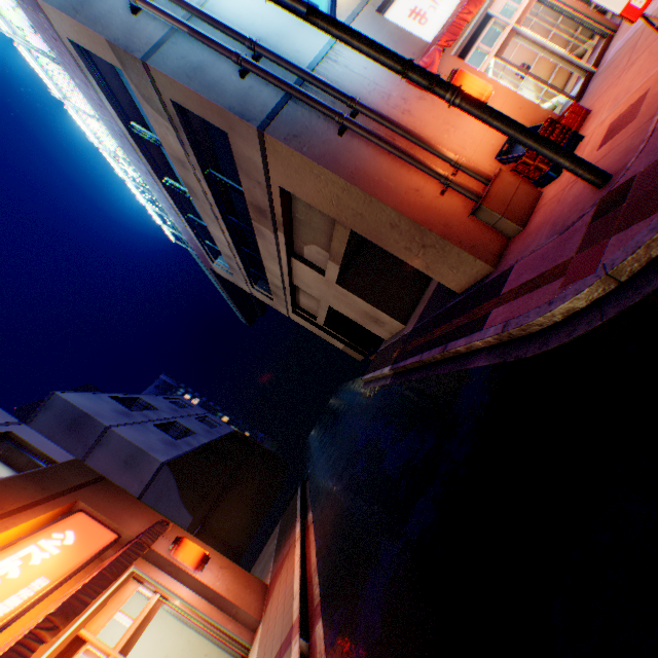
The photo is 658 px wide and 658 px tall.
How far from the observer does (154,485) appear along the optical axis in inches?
570

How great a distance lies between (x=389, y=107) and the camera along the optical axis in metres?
7.42

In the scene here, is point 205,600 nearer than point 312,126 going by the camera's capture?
No

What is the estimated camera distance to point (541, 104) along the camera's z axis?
33.5 ft

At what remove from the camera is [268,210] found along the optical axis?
33.1 ft

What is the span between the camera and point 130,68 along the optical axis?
7629 millimetres

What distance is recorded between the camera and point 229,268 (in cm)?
2127

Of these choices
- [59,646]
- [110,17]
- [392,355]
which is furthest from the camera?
[392,355]

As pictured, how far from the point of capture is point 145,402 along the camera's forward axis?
72.9 ft

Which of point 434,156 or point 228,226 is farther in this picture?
point 228,226

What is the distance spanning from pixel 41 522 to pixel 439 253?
10518mm

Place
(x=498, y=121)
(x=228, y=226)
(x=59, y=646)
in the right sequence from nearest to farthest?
(x=498, y=121), (x=59, y=646), (x=228, y=226)

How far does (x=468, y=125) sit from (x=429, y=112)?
941mm

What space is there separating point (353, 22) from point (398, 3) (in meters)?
1.62

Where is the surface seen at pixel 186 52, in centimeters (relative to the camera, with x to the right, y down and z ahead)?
(-315, -611, 728)

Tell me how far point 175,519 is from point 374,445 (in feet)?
36.6

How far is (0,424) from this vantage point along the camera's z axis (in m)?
9.13

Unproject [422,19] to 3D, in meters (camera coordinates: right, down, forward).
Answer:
(2.36, -7.88, 8.36)

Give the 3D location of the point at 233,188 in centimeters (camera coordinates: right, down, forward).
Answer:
(-300, -443, 1039)

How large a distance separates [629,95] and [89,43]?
1111 cm

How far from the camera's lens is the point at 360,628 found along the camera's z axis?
424cm

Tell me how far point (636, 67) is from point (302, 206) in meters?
7.50

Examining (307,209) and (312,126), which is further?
(307,209)
